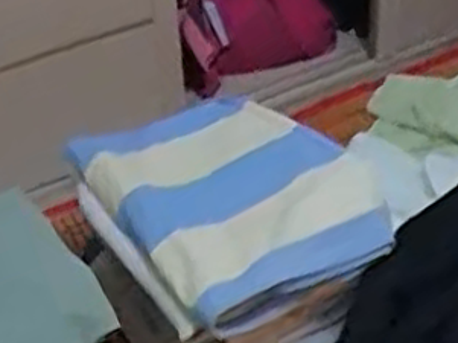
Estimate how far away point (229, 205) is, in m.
1.011
